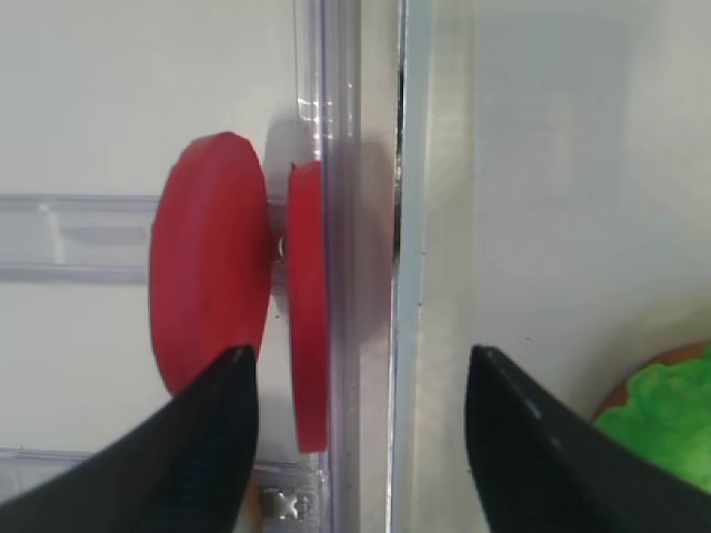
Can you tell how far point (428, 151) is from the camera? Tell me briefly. Close to 19.3 cm.
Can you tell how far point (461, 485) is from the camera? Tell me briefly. Close to 22.6 cm.
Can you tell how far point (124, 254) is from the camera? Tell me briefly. Close to 21.4 cm.
